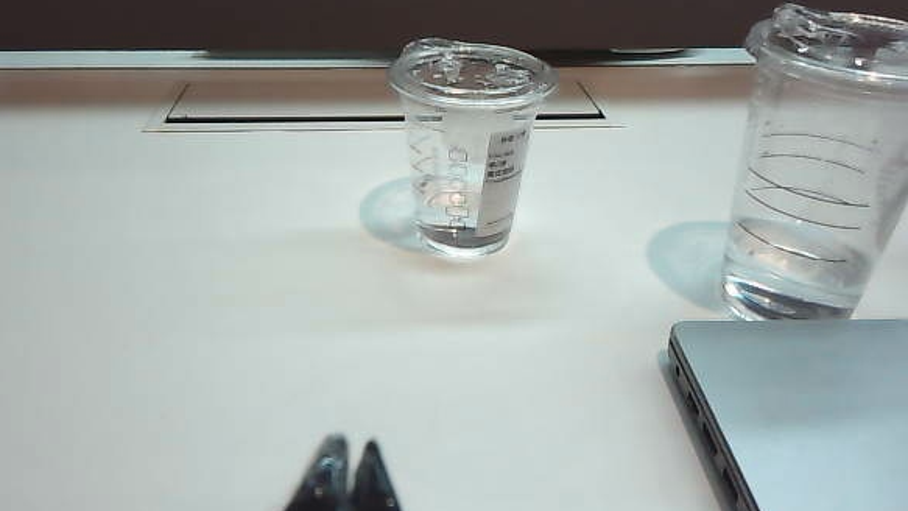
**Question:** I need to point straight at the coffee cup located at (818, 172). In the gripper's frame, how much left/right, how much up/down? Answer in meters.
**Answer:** The gripper should go 0.183 m right and 0.069 m down.

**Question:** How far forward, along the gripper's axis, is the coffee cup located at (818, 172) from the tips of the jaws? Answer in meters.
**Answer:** 0.216 m forward.

